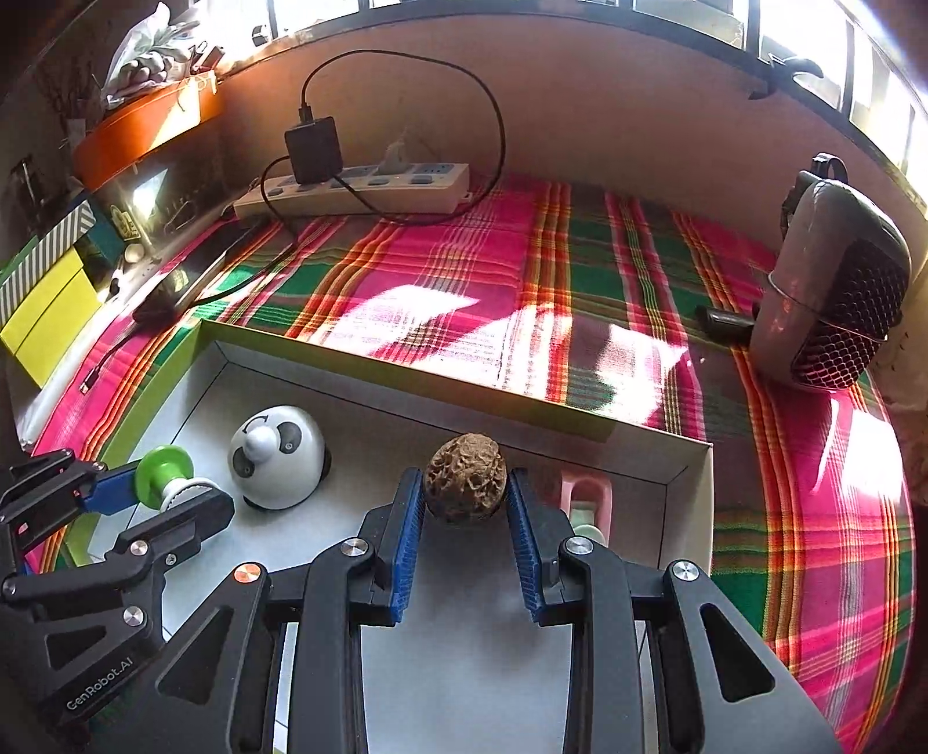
Input: At what distance from the camera does the walnut at (466, 486) appear? (Unit: cm) Round it. Tell me briefly.
Output: The range from the camera to the walnut at (466, 486) is 10 cm.
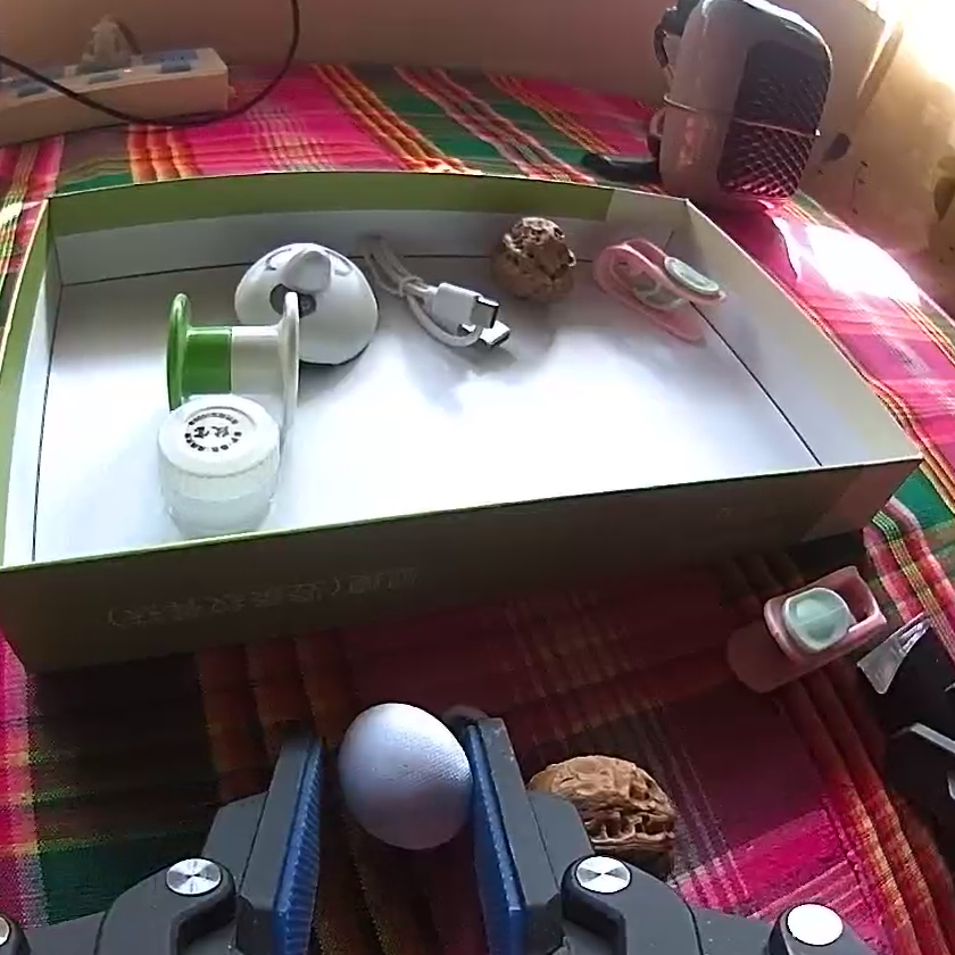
Input: At what distance from the camera does the green box at (393, 576) appear? (Unit: cm) Round it. Tell me briefly.
Output: The range from the camera to the green box at (393, 576) is 13 cm.
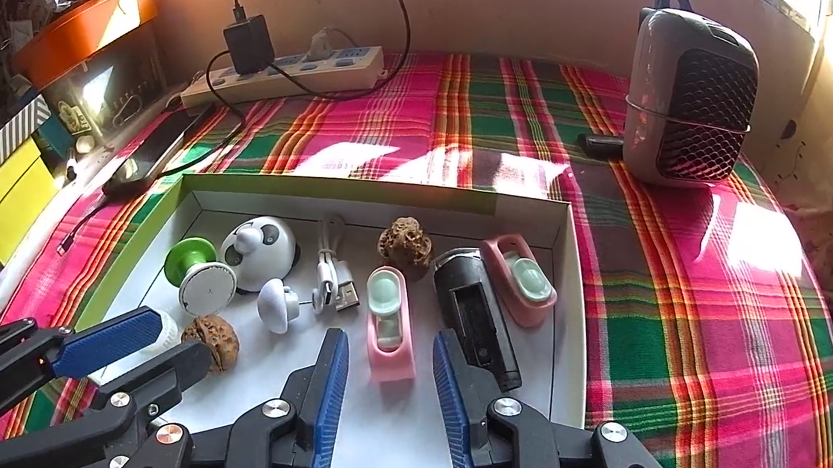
Input: At what distance from the camera does the smooth brown walnut at (215, 334) appear? (Unit: cm) Round it. Tell me briefly.
Output: The range from the camera to the smooth brown walnut at (215, 334) is 15 cm.
